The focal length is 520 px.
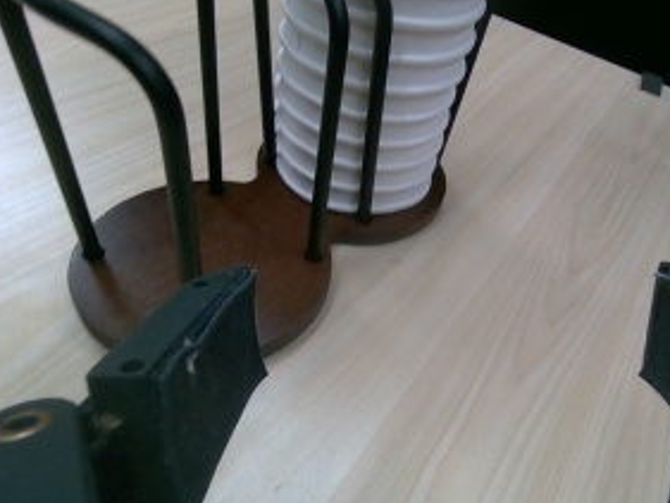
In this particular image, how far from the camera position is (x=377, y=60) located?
201 mm

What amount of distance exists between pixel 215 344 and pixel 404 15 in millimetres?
158

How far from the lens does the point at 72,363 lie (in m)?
0.206

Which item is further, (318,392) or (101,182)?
(101,182)

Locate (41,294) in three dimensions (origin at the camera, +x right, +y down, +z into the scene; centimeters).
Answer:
(-11.8, 1.8, 22.7)

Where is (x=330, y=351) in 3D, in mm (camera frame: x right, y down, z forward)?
(-1, 42, 220)

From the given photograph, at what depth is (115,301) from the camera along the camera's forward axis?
8.43 inches

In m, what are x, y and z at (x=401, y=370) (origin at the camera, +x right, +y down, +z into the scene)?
(0.029, 0.051, 0.217)

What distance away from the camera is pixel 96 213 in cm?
26.5

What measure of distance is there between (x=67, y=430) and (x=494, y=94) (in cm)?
41.0

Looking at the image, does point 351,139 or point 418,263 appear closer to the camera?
point 351,139

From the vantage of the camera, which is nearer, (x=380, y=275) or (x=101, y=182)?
(x=380, y=275)

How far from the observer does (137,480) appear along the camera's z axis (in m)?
0.072

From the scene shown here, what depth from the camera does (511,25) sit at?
20.75 inches

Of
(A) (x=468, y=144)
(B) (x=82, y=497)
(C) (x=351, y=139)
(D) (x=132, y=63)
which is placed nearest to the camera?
(B) (x=82, y=497)

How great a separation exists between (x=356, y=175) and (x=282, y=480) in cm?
13.7

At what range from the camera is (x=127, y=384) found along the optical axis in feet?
0.229

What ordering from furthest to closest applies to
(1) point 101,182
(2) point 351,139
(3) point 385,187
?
(1) point 101,182 > (3) point 385,187 > (2) point 351,139

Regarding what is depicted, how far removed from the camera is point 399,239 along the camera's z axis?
27.2 cm

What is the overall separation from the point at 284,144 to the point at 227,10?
9.73 inches

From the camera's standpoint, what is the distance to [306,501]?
0.580 ft

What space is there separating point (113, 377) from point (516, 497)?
16.5 centimetres

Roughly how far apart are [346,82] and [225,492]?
0.530 ft
